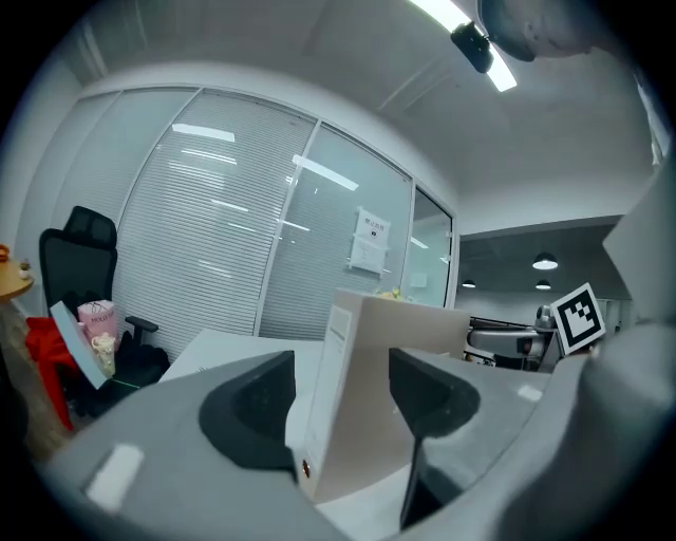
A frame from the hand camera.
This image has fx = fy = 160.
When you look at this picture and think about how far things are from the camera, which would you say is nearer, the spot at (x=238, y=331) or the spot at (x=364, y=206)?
the spot at (x=238, y=331)

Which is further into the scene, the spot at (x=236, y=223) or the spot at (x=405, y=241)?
the spot at (x=405, y=241)

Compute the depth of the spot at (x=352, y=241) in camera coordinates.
~1.141 m

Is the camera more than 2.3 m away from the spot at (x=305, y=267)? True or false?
false

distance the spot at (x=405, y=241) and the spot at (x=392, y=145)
~1.026 m

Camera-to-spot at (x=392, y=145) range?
~1.333 m

